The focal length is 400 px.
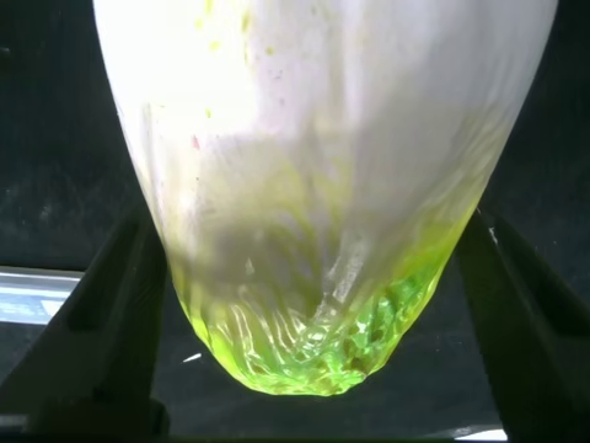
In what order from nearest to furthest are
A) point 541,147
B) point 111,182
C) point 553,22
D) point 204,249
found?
point 204,249
point 553,22
point 541,147
point 111,182

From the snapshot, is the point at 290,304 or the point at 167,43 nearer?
the point at 167,43

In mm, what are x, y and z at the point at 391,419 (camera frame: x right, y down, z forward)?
(73, 150, 303)

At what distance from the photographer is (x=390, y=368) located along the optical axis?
0.800 feet

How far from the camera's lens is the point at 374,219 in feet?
0.25

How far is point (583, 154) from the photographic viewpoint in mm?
129

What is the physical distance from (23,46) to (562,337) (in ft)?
0.52

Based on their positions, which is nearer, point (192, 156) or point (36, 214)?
point (192, 156)

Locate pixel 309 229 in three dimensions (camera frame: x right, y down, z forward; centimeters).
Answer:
(0.3, 0.2, 7.6)

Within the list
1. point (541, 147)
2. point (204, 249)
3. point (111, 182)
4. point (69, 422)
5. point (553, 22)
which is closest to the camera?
point (69, 422)

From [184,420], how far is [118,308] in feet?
1.02

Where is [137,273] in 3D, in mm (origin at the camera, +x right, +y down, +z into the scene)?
(-35, 12, 87)

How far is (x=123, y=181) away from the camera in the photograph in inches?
6.06

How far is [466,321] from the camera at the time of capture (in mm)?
201

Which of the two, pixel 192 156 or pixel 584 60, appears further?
pixel 584 60

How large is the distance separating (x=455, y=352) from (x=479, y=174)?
172 mm

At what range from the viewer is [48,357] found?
70 millimetres

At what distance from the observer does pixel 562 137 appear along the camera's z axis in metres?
0.13

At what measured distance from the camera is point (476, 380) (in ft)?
0.81

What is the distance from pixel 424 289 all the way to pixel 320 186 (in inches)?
1.68

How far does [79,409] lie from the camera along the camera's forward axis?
2.44 inches

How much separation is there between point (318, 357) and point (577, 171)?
10.8 centimetres
